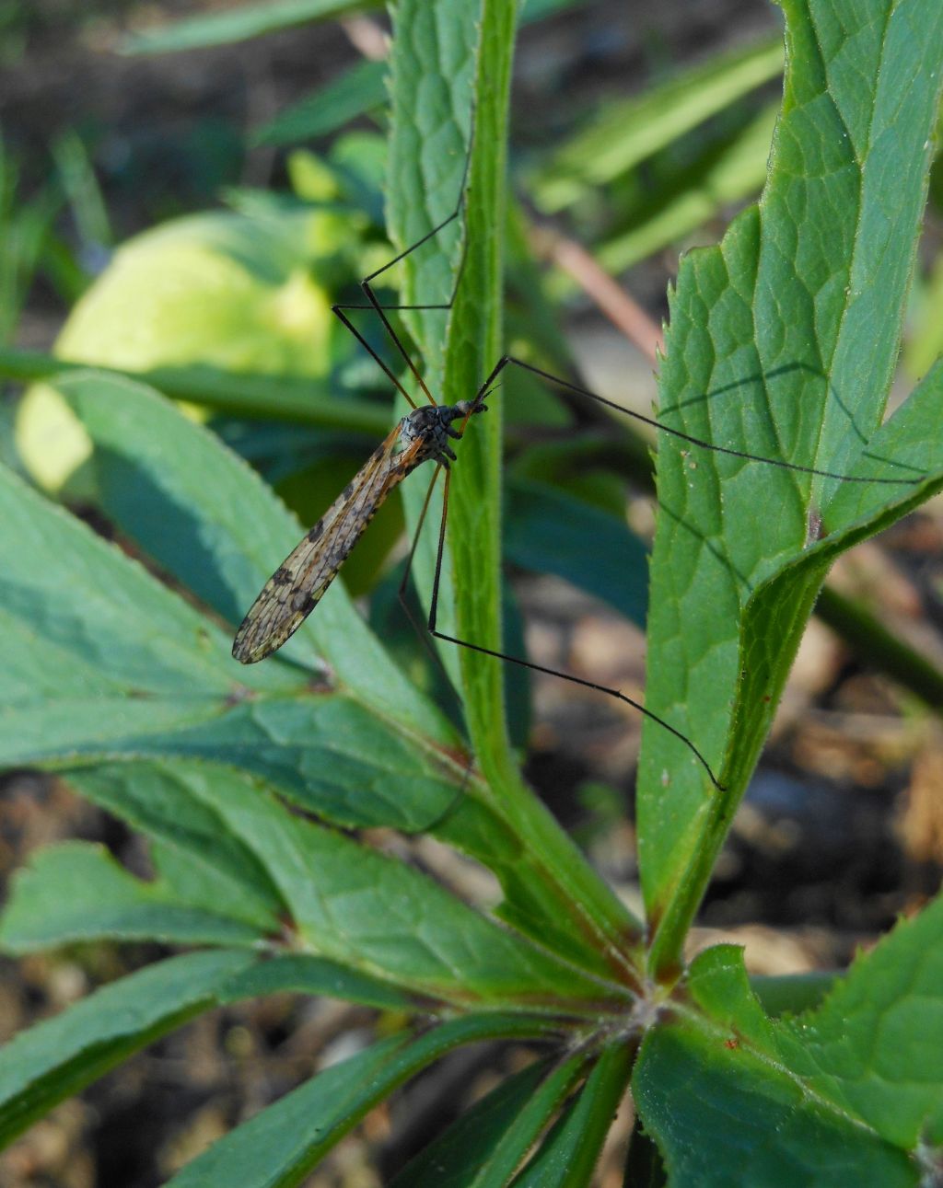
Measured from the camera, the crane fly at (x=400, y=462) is 0.137 meters away.
